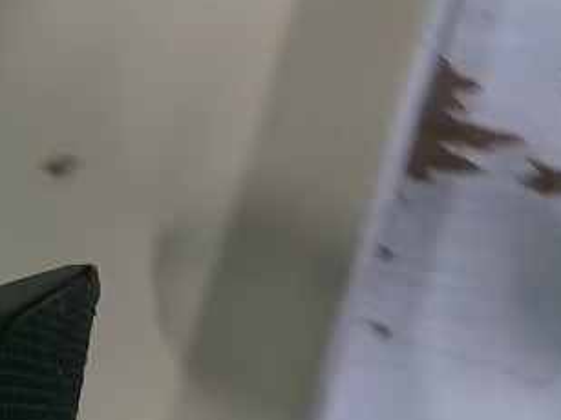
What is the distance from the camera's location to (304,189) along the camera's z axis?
0.382ft

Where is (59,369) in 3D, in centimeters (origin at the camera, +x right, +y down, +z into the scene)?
(-2.7, 1.9, 8.6)

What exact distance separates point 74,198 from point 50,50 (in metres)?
0.03

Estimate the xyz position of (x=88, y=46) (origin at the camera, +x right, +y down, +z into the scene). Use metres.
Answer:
(-0.032, -0.027, 0.121)

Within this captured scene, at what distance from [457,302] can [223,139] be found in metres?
0.05

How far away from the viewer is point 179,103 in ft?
0.39

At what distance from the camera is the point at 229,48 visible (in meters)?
0.12

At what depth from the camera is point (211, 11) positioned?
0.12 meters

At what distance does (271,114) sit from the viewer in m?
0.12

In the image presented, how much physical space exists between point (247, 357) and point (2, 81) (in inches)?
2.43

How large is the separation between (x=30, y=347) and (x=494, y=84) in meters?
0.08

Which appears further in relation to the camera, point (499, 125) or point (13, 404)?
point (499, 125)

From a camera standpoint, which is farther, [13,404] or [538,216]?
[538,216]

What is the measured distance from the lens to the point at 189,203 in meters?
0.12

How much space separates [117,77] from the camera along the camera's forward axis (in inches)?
4.75

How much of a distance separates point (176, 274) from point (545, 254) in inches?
2.31

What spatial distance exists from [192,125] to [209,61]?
0.01 meters

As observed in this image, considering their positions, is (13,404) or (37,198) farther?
(37,198)

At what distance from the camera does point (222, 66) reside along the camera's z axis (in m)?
0.12

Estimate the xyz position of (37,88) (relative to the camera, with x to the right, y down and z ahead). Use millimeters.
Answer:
(-41, -20, 121)

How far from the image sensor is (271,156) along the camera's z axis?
118 mm
